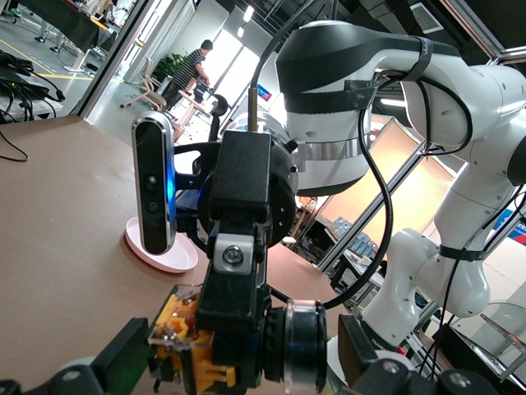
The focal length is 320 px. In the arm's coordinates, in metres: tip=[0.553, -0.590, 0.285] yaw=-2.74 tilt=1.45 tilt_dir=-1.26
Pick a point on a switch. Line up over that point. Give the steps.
Switch: pixel (185, 355)
Going straight down, the gripper lands at: (245, 321)
Error right in the picture ≈ -0.023 m
Error up in the picture ≈ -0.034 m
Picture right, in the arm's axes = (cos(yaw), sin(yaw)) = (cos(-2.74), sin(-2.74)) = (-0.920, -0.391)
Picture up, in the arm's axes = (-sin(yaw), cos(yaw)) = (0.391, -0.920)
Move = error right × picture right + error up × picture up = -0.023 × (-0.920, -0.391) + (-0.034) × (0.391, -0.920) = (0.008, 0.040) m
New position = tip + move = (0.553, -0.590) + (0.008, 0.040) = (0.561, -0.550) m
Distance to move = √(0.008² + 0.040²) = 0.041 m
Already lined up (within 0.02 m)? 0.041 ≥ 0.02, so no
